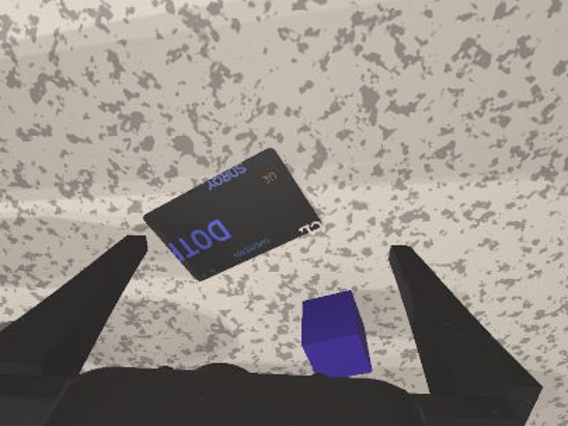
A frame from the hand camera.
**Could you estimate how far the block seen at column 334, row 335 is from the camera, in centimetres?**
19.8 centimetres

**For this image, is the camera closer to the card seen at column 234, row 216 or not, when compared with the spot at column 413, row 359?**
yes

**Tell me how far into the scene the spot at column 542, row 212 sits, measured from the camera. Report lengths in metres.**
0.184 metres

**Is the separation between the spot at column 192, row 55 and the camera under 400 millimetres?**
yes

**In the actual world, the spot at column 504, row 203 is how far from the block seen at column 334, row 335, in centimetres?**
11.3 centimetres

